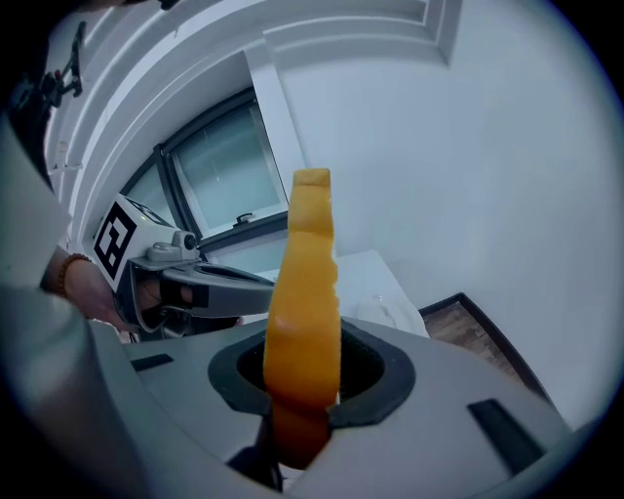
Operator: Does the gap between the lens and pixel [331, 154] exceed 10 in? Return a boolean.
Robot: true
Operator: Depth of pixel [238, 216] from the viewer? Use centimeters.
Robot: 94.8
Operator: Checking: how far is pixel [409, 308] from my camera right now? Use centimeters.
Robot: 28.1
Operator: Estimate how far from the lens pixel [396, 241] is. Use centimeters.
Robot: 68.0
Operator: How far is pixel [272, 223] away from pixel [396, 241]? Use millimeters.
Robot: 713
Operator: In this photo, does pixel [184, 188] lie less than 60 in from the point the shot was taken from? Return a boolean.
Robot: true
